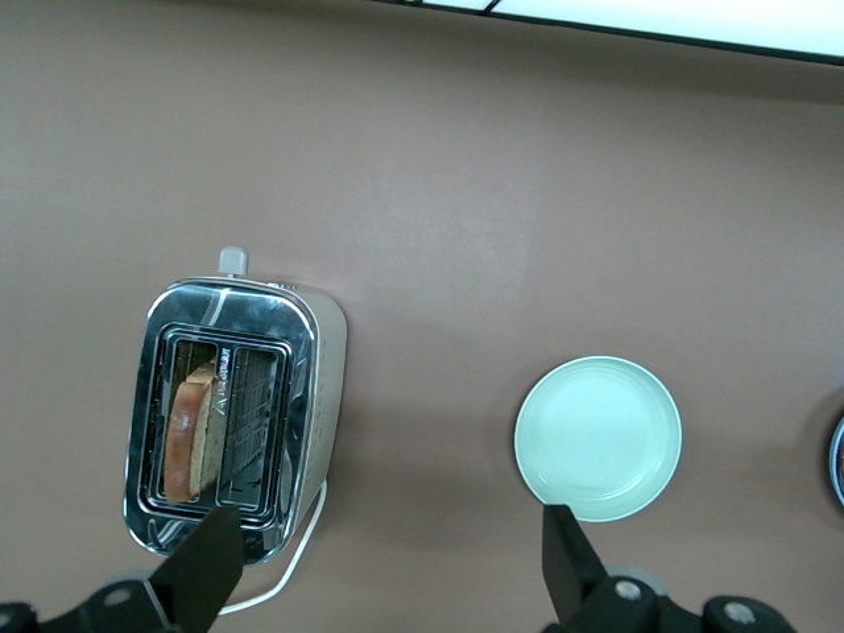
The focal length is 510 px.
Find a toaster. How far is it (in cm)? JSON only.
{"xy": [271, 339], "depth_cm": 43.4}
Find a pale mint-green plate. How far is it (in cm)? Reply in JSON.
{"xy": [599, 431], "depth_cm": 61.7}
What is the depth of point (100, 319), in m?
0.62
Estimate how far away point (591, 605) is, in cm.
10.0
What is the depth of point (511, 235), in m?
0.61
